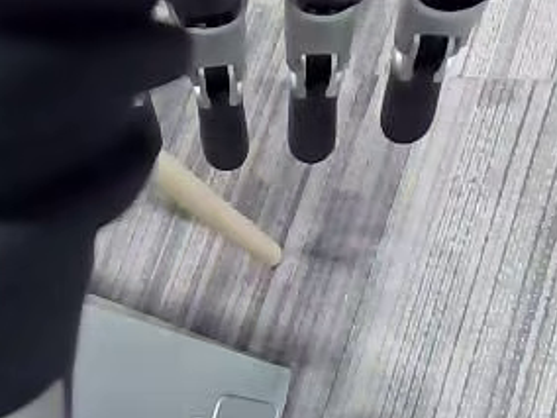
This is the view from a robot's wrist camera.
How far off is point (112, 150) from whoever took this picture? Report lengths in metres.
0.060 m
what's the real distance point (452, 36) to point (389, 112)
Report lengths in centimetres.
3.1 cm
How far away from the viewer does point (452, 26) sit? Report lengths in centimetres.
13.9 cm
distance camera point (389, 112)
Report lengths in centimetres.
17.2 cm
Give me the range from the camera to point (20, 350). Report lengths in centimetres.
6.2 cm
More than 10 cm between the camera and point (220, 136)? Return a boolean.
True
